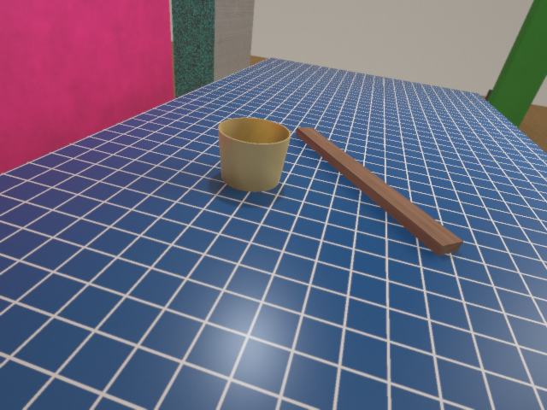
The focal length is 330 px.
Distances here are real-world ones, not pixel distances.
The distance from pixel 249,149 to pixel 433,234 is 16.0cm.
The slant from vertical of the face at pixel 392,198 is 89 degrees.
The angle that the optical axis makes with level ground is 32 degrees.
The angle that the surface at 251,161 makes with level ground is 85 degrees.
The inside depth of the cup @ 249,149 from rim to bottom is 4.6cm.
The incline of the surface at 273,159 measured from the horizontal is 85 degrees.
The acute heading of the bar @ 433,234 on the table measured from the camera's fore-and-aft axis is 27 degrees.
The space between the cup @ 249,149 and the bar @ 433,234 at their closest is 6.9cm.
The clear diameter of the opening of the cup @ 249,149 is 6.3cm.
